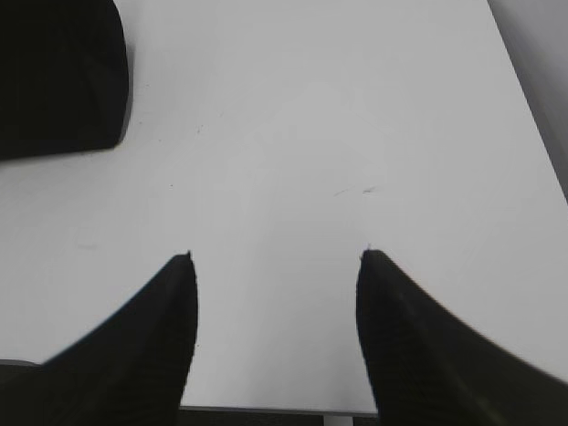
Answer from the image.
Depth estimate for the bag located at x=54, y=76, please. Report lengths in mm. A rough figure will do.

336

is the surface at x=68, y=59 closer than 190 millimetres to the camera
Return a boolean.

False

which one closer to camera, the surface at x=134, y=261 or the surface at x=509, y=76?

surface at x=134, y=261

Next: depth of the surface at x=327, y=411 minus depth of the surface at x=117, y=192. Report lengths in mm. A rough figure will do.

-84

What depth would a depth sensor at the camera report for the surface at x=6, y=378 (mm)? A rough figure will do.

317

